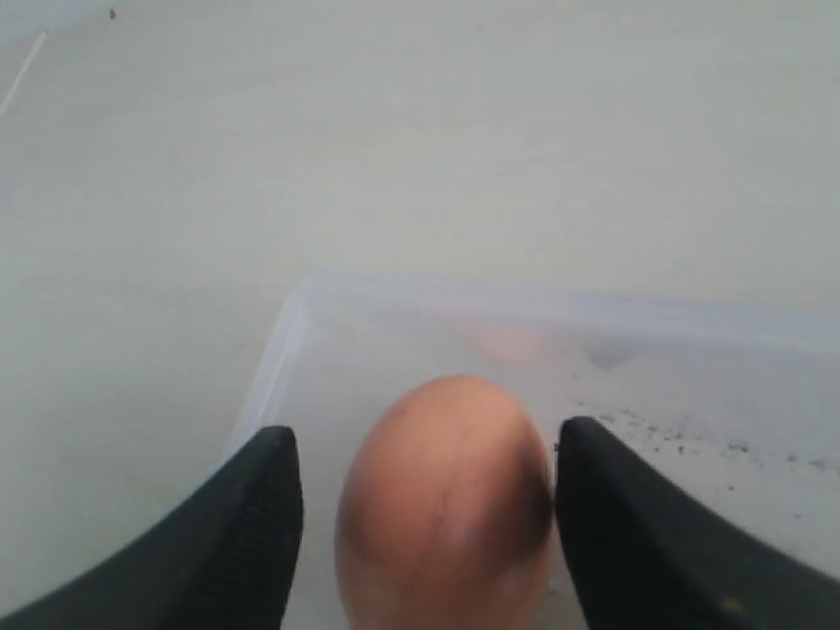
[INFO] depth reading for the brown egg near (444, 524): 104 millimetres
